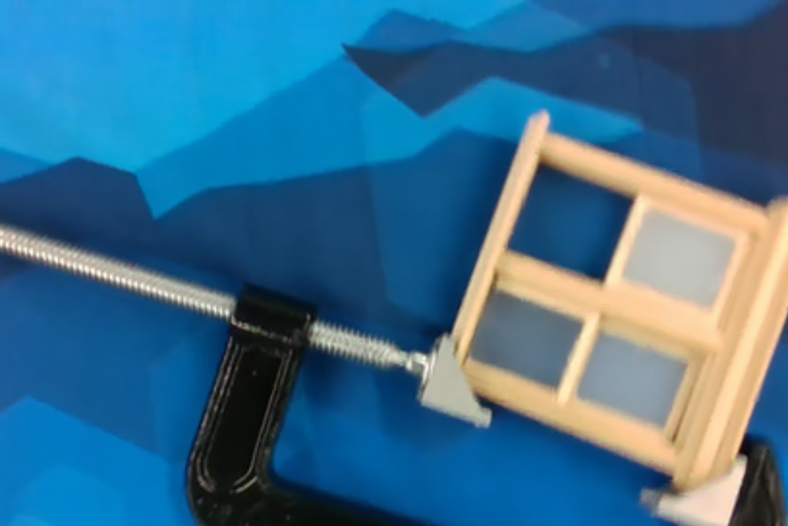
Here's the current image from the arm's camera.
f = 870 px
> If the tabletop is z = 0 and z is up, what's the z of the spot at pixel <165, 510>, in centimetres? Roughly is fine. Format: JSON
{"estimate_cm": 0}
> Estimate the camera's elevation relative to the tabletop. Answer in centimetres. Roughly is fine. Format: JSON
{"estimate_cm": 45}
